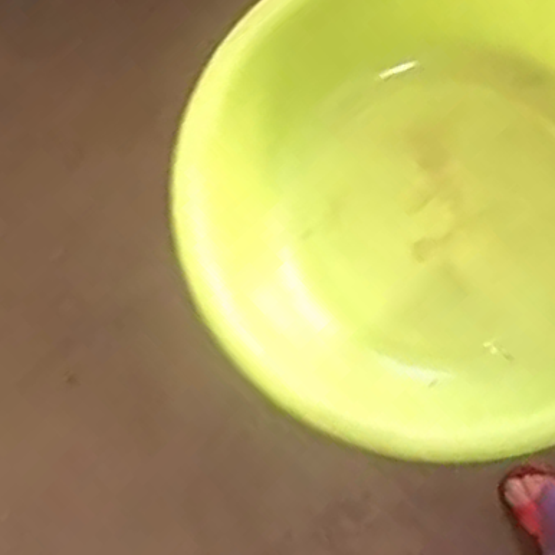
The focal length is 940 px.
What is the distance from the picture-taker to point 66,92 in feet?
4.635

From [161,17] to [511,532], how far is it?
2.966 ft

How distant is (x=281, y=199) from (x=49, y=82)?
2.701 feet

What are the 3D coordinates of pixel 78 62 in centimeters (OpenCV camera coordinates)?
(-30.4, -32.7, 142.0)

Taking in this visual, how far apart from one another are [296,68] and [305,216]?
112mm

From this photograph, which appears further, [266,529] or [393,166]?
[266,529]

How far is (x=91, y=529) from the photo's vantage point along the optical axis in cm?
131.7

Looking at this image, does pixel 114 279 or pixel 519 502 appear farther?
pixel 114 279

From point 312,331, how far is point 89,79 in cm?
88.9

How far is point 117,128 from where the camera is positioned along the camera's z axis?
1.423 metres

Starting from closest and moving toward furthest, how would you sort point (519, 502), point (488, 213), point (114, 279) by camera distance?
point (488, 213)
point (519, 502)
point (114, 279)

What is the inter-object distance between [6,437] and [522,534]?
2.310 ft

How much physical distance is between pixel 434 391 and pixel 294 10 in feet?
0.953

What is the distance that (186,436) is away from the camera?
1333 millimetres

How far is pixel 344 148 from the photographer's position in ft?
2.314

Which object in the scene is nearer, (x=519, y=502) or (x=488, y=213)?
(x=488, y=213)

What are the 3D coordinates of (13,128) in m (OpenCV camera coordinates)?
(-0.391, -0.221, 1.389)

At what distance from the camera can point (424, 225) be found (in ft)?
2.270

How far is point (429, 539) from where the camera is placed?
126.4cm

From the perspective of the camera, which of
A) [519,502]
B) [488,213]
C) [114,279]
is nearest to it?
[488,213]

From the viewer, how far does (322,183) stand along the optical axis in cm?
70.3

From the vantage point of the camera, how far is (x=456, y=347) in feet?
2.151

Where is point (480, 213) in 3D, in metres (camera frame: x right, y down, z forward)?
(0.150, -0.047, 0.691)
